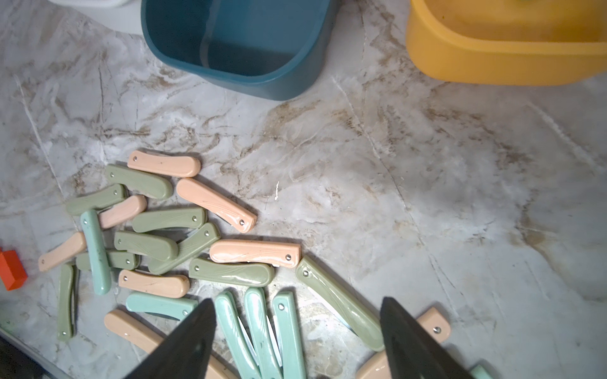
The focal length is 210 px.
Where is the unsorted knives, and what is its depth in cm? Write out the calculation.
Position in the image: (254, 251)
Opposite edges: (209, 249), (301, 256)
Apparent size = sqrt((301 - 209)^2 + (256 - 249)^2) = 92 px
Physical size ≈ 9.8 cm
Depth = focal length * physical size / apparent size = 210 * 9.8 / 92 = 22.4 cm
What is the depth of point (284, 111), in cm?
21.9
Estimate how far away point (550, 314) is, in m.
0.163
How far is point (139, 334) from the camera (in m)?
0.250
